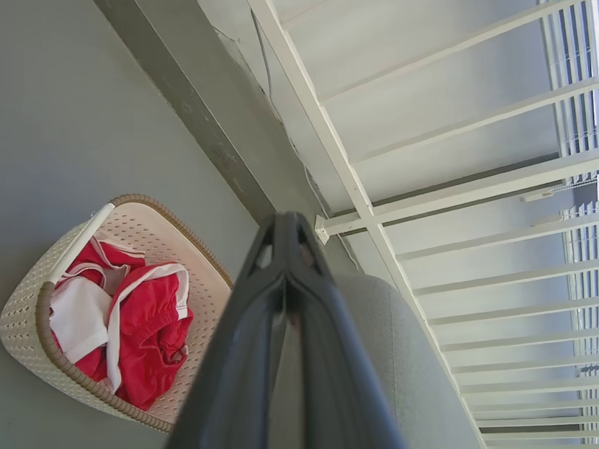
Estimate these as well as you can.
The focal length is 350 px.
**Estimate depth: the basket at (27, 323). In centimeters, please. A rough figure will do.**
31 centimeters.

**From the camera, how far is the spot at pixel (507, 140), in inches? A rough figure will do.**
42 inches.

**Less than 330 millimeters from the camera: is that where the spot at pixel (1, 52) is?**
Nope.

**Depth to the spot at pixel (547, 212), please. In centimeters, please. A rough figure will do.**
111 centimeters.

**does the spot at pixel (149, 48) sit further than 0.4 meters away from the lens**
Yep.

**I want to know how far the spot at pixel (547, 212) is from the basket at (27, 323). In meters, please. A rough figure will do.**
1.29 meters.

